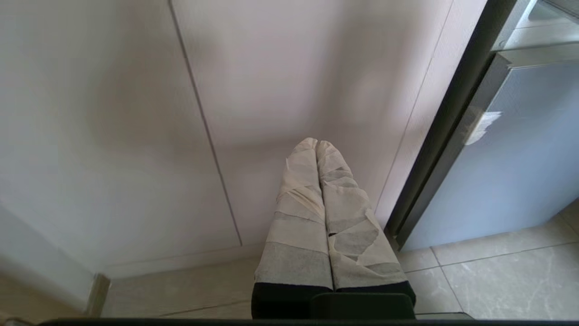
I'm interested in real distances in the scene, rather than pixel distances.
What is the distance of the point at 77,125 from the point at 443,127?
80.4 centimetres

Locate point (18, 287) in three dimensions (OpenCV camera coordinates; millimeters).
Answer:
(-655, 301, 722)

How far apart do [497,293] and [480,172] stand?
0.56 m

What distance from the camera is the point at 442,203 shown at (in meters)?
0.87

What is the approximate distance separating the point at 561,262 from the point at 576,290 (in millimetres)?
102

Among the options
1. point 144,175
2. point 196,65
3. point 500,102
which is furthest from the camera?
point 144,175

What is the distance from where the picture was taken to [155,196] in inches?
29.23

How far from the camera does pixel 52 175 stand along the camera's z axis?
0.62 m

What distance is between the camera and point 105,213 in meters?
0.75

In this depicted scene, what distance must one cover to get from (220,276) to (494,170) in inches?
37.94

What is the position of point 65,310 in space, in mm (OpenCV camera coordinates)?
(-660, 437, 878)

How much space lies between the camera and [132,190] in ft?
2.32

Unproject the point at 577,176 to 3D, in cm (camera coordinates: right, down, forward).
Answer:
(88.7, 3.7, 89.2)

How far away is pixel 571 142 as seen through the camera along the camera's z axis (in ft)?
2.44

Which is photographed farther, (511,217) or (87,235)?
(511,217)

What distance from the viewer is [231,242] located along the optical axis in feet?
3.31

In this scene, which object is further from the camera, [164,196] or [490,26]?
[164,196]

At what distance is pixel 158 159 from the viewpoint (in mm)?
648

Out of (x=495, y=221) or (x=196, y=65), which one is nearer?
(x=196, y=65)

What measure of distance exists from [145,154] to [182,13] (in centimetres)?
31.5

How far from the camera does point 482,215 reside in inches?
38.89

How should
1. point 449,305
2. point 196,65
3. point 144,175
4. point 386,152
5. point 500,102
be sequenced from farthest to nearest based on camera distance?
point 449,305, point 386,152, point 144,175, point 500,102, point 196,65

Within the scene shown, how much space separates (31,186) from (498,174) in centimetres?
113.6
